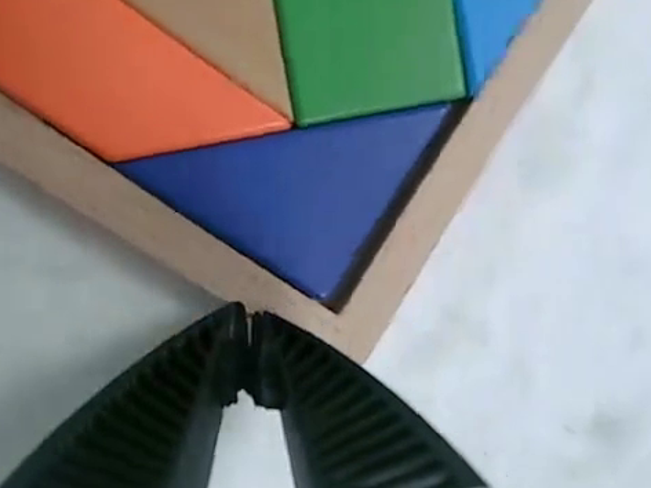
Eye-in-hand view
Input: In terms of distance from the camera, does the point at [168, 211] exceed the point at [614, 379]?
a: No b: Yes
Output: a: No
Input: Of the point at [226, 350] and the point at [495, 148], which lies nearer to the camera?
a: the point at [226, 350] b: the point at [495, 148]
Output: a: the point at [226, 350]
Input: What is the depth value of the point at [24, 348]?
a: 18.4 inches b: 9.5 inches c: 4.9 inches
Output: c: 4.9 inches
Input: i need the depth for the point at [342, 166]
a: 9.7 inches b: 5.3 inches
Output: b: 5.3 inches
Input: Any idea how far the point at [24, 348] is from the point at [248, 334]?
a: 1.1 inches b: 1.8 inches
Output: b: 1.8 inches
